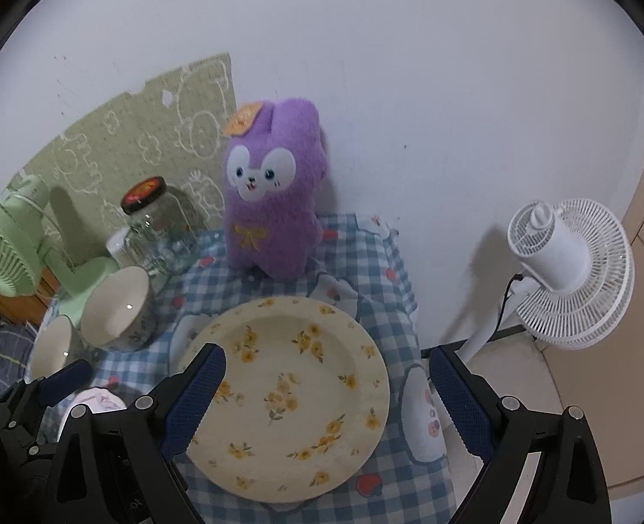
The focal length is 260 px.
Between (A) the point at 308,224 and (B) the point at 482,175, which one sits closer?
(A) the point at 308,224

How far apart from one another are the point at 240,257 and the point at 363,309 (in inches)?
6.57

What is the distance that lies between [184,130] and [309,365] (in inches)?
13.59

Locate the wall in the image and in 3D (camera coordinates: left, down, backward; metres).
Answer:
(415, 108), at (-0.130, -0.219, -0.312)

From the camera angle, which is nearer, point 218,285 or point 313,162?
point 313,162

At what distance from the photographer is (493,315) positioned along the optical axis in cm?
43.5

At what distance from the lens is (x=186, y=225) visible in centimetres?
35.4

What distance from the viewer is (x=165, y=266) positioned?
347 millimetres

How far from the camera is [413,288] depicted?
1.972 ft

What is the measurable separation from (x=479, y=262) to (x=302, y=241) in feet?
1.55

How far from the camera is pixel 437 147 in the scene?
35.6 centimetres

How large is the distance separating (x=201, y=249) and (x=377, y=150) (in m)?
0.32

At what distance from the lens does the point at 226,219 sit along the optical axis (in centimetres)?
31.5

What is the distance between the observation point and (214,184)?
1.219 feet

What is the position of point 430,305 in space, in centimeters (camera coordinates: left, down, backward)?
(-29.3, 11.4, -66.3)

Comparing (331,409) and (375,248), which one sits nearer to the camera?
(331,409)

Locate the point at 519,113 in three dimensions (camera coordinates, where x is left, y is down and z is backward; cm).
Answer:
(-33.0, -25.7, -30.0)

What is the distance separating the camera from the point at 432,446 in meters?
0.18
